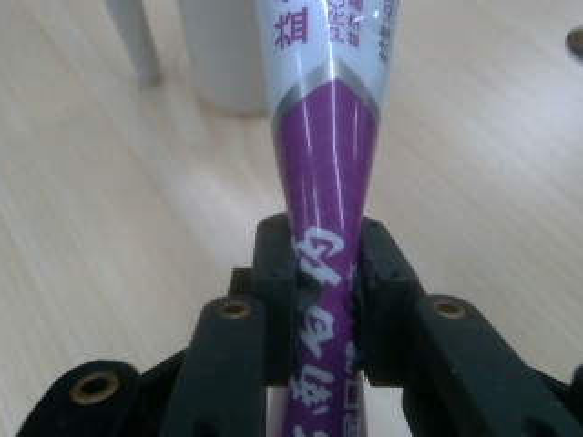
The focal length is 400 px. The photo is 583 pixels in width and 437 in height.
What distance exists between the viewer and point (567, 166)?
0.843 ft

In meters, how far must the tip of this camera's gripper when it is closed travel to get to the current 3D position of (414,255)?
0.127

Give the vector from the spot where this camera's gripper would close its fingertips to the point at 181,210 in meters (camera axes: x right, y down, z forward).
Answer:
(-0.069, -0.011, 0.116)

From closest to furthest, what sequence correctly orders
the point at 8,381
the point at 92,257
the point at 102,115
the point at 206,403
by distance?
the point at 206,403, the point at 8,381, the point at 92,257, the point at 102,115

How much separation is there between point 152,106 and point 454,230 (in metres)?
0.207

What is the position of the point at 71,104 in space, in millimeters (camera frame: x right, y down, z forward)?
(-148, -77, 261)

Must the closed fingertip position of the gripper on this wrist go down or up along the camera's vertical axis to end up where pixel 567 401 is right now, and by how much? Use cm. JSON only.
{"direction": "down", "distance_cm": 2.1}

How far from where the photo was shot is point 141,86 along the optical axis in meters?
0.271

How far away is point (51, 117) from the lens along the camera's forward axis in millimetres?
256

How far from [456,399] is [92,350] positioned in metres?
0.186

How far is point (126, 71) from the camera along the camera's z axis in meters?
0.277

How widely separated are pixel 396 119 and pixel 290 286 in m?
0.220

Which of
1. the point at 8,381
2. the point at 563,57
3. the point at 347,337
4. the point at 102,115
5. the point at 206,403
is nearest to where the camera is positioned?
the point at 206,403

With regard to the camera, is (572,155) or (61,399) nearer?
(61,399)

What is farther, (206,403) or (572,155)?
(572,155)

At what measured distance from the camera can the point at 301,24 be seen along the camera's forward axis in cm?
9.0

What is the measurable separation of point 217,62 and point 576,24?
299 millimetres

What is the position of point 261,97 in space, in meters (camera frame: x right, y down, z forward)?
(-0.018, -0.073, 0.238)

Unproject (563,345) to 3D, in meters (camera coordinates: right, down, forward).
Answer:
(0.138, 0.064, 0.204)

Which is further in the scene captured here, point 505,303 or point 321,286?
point 505,303

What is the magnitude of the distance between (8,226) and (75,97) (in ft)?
0.326

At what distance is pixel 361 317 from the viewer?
83 millimetres

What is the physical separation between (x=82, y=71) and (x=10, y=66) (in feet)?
0.175

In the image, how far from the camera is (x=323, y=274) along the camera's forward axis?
83mm

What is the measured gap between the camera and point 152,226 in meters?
0.222

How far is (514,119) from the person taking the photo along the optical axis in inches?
10.75

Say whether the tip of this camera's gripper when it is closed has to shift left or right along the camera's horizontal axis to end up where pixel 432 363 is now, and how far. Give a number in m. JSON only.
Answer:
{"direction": "right", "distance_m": 0.017}
